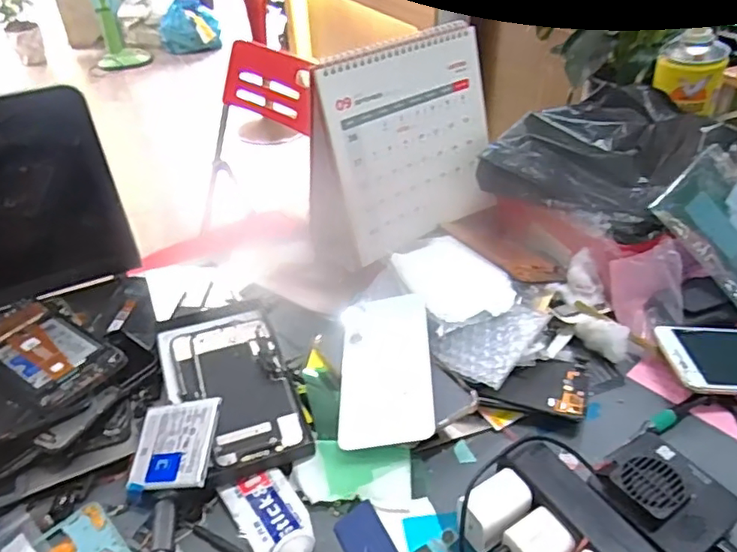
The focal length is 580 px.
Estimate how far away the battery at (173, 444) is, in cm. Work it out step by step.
Opposite edges: (174, 403), (174, 489)
Actual span: about 6.4 cm
Span in pixels = 489 - 403 = 86 px
Distance from the camera = focal length * actual span / span in pixels = 580 * 6.4 / 86 = 43.2 cm
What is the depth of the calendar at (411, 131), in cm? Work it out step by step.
Opposite edges: (384, 42), (384, 257)
Actual span: about 22.8 cm
Span in pixels = 257 - 42 = 215 px
Distance from the camera = focal length * actual span / span in pixels = 580 * 22.8 / 215 = 61.5 cm
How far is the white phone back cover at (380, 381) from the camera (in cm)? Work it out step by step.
Opposite edges: (378, 299), (388, 445)
Actual span: about 12.5 cm
Span in pixels = sqrt((388 - 378)^2 + (445 - 299)^2) = 146 px
Distance from the camera = focal length * actual span / span in pixels = 580 * 12.5 / 146 = 49.7 cm
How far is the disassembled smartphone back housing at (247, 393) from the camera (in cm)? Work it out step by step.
Opposite edges: (201, 311), (258, 472)
Actual span: about 14.8 cm
Span in pixels = sqrt((258 - 201)^2 + (472 - 311)^2) = 171 px
Distance from the camera = focal length * actual span / span in pixels = 580 * 14.8 / 171 = 50.2 cm
